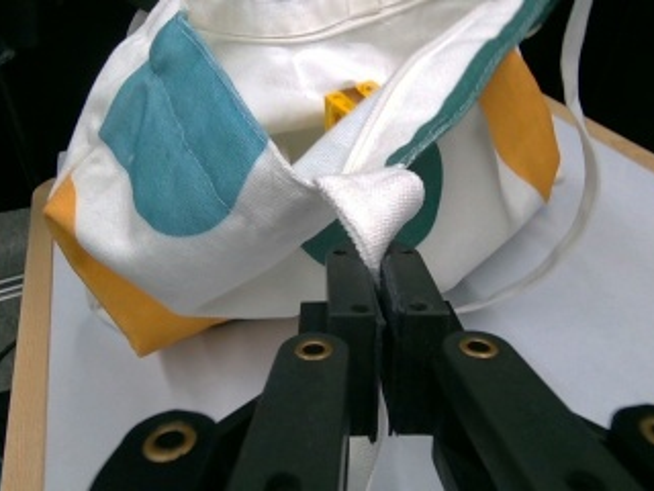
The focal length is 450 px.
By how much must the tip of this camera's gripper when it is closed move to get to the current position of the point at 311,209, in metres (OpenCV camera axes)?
(-0.014, -0.016, 0.008)

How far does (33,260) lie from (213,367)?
7.79 inches

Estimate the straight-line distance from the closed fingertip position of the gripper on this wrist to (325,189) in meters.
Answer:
0.025

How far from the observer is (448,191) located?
0.778 feet

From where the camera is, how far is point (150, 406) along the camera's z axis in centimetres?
25.1

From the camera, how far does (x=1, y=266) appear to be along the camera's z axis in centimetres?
129.3

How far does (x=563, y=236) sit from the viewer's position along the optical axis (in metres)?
0.343

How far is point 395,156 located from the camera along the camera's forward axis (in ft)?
0.418

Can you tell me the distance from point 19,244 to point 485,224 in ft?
4.962

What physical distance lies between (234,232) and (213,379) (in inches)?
6.16

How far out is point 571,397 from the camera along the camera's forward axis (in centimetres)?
24.8

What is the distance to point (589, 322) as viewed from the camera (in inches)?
11.21

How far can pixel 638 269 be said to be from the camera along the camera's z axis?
1.037 ft

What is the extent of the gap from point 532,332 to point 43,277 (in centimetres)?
35.2

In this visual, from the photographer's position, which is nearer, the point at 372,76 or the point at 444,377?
the point at 444,377

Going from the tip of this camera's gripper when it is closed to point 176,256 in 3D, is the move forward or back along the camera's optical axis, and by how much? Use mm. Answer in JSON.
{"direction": "forward", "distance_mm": 38}

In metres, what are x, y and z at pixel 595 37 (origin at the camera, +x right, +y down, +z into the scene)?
(0.767, -0.592, 1.248)

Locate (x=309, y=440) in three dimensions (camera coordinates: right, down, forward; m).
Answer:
(-0.002, 0.023, 0.052)

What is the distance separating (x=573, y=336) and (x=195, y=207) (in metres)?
0.249

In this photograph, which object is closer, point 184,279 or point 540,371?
point 184,279

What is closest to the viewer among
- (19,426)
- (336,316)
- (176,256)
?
(336,316)

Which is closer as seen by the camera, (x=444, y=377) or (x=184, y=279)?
(x=444, y=377)

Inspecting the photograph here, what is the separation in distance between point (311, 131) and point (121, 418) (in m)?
0.201

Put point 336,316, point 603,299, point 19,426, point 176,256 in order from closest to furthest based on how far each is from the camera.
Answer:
point 336,316, point 176,256, point 19,426, point 603,299

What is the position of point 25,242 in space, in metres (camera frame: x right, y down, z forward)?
(-0.926, -0.010, 1.367)

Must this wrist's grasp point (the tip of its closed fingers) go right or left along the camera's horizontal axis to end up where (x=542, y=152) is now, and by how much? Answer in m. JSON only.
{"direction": "right", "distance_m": 0.130}

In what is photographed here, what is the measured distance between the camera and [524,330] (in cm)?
28.2
